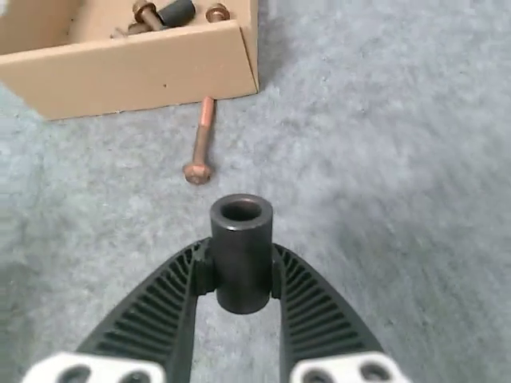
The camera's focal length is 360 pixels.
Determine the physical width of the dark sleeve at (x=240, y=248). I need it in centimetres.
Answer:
2.0 cm
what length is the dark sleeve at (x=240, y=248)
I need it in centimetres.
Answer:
4.2 cm
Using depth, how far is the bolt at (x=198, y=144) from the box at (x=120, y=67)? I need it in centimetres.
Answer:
7.5 cm
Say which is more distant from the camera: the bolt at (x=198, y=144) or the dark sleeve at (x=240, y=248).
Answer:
The bolt
